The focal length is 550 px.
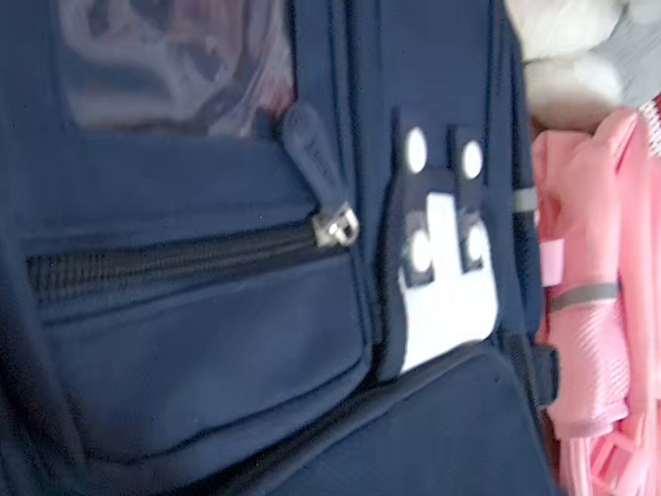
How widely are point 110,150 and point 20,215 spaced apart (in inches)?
0.97

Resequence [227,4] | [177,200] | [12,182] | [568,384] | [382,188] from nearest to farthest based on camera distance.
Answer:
1. [12,182]
2. [177,200]
3. [227,4]
4. [382,188]
5. [568,384]

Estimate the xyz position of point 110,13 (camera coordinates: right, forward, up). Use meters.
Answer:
(-0.043, 0.105, 0.043)

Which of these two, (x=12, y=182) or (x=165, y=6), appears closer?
(x=12, y=182)

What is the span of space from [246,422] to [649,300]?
365 mm

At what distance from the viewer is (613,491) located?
1.313 ft

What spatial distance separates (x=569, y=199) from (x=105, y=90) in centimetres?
35.9

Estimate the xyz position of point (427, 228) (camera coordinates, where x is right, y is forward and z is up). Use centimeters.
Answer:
(3.1, 21.9, 0.5)

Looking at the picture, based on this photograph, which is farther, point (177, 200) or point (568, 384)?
point (568, 384)

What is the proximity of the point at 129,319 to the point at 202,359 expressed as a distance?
2.1cm

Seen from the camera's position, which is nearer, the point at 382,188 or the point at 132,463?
the point at 132,463

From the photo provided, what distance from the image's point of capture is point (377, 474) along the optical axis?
0.513 ft

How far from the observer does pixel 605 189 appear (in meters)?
0.405

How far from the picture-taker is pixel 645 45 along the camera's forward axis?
1.550 feet

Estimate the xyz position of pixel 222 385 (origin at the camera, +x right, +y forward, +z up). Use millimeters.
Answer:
(-23, 116, -28)

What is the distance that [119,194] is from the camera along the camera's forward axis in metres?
0.100

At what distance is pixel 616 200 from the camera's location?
40.7cm

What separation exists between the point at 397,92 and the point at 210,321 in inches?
4.86

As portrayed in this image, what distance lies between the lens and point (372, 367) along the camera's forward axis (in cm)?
17.6

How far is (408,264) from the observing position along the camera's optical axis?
20.1 cm

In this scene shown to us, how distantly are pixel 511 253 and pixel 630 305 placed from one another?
0.146 metres

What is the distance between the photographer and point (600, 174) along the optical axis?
0.408 meters

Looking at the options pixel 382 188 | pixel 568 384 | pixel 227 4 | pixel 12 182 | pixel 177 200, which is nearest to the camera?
pixel 12 182
